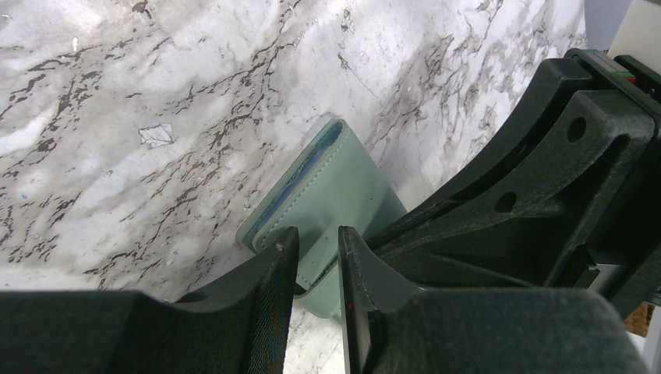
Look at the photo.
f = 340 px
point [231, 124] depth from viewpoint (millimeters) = 141
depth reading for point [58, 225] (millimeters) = 108
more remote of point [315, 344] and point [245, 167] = point [315, 344]
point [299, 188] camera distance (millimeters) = 152
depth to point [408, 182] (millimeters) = 228
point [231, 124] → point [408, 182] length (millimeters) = 129
